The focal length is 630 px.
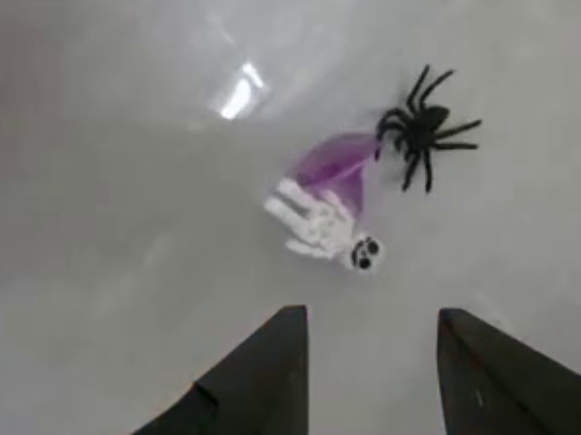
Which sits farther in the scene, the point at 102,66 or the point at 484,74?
the point at 484,74

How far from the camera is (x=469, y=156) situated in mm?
183

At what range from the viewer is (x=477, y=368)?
3.29 inches

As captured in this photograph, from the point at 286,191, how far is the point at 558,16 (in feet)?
0.321

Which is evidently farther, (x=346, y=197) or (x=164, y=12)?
(x=346, y=197)

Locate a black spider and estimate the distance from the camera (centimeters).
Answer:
[424,127], 17.4 centimeters

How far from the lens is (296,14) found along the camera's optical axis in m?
0.159

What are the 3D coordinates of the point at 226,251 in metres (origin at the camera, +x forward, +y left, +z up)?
(0.165, 0.016, -0.009)

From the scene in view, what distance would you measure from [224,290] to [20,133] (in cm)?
6.2

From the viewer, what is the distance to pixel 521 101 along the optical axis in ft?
0.608

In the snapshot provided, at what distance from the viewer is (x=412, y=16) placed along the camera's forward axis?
0.553ft

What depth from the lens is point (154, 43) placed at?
149mm

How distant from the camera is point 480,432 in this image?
83 mm

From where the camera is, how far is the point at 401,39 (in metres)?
0.169

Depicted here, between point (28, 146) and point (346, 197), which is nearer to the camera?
point (28, 146)

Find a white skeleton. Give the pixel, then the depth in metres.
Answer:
[323, 224], 0.171 metres

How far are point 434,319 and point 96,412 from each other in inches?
3.93

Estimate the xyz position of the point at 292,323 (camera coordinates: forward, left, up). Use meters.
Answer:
(0.099, 0.000, -0.017)

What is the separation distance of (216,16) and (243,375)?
0.101 m
